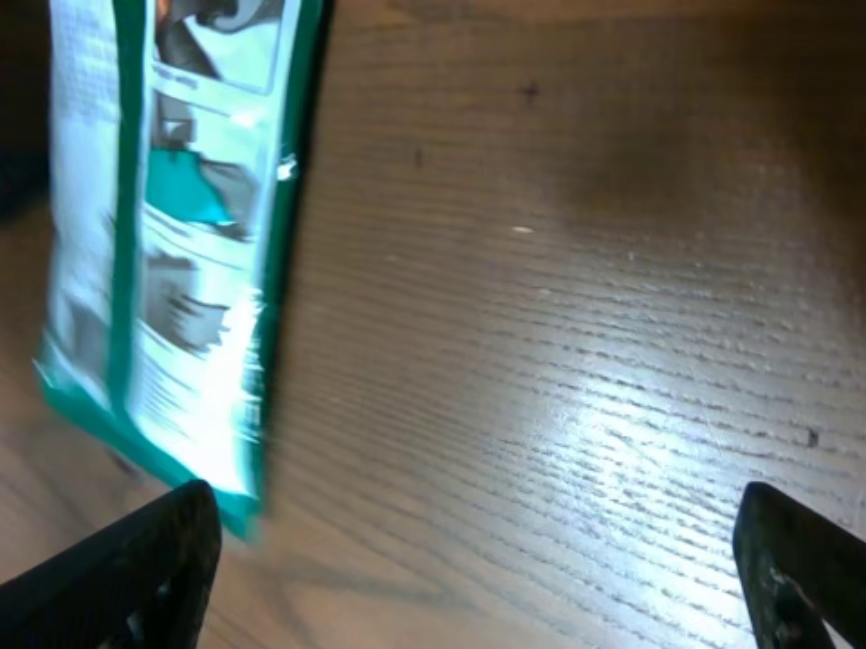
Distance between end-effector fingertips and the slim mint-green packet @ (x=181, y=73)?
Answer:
~18.5 cm
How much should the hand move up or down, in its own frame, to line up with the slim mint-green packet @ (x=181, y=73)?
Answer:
6.6 cm up
